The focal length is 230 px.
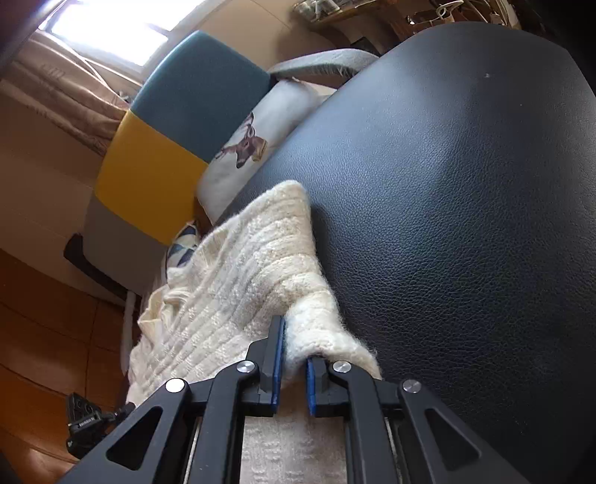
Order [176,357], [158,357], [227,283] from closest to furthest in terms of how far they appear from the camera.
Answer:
1. [227,283]
2. [176,357]
3. [158,357]

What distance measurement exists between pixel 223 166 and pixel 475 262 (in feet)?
2.043

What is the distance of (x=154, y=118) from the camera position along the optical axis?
567mm

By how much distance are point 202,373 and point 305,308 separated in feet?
0.403

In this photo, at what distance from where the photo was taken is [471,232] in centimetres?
8.5

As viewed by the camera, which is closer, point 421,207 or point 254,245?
point 421,207

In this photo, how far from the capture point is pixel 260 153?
0.515m

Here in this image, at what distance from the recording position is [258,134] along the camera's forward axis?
51.7 cm

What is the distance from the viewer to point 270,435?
10.5 centimetres

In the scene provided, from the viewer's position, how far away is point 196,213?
2.617ft

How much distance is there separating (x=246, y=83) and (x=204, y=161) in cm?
30.6

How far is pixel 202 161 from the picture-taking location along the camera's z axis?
2.273 feet

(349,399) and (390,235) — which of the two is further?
(390,235)

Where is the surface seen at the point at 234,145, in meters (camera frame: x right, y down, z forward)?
(-0.162, -0.316, 0.559)

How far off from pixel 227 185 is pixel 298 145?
383 mm

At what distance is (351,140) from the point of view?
0.558ft

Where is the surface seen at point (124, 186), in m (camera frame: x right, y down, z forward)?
(-0.649, -0.281, 0.669)
